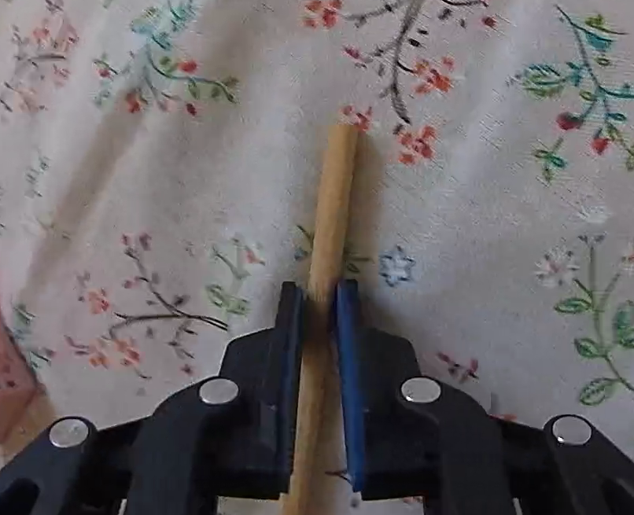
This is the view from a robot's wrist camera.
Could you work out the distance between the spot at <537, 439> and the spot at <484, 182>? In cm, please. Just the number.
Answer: 6.2
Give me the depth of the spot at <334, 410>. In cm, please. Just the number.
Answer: 13.2
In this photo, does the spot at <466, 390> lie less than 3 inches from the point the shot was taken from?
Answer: no
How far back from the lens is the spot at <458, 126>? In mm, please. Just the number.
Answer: 112
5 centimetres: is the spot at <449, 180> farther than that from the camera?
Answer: yes
